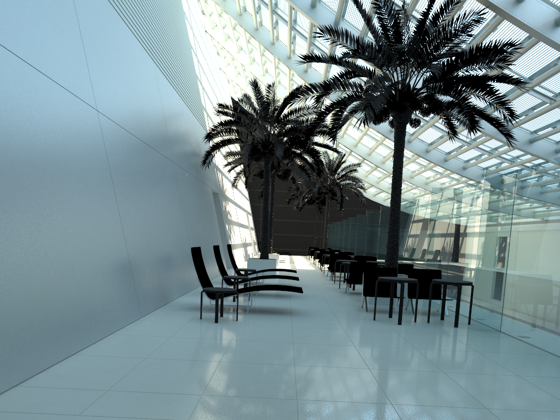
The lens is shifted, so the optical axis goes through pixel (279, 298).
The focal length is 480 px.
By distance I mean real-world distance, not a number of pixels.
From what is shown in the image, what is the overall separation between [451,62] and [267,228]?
26.9 feet

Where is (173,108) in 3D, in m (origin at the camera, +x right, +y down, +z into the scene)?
(-3.04, -5.42, 13.54)

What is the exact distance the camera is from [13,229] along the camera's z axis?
14.8ft

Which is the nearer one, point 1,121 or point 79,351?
point 1,121

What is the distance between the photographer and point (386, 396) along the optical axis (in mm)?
4335

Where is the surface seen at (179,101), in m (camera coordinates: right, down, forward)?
(-3.11, -6.06, 14.69)

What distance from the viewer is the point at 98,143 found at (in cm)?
717

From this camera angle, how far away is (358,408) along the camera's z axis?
3.98 m

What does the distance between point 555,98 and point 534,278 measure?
899 cm

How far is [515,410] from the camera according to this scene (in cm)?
409

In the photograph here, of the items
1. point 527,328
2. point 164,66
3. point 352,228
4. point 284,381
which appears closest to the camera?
point 284,381

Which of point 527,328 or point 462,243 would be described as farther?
point 462,243

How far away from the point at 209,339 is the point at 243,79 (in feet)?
103

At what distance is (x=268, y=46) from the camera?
21646mm

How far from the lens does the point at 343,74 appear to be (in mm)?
11449

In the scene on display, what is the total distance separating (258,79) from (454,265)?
21.7 m

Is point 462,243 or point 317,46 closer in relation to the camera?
point 462,243

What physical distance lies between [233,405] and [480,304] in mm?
5516

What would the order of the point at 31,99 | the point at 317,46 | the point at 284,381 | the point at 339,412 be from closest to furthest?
the point at 339,412, the point at 284,381, the point at 31,99, the point at 317,46

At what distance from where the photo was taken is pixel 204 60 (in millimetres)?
23949

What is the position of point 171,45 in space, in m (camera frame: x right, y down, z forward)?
(-3.45, -8.09, 15.22)

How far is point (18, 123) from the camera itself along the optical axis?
496 cm

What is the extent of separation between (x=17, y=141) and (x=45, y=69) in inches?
59.4
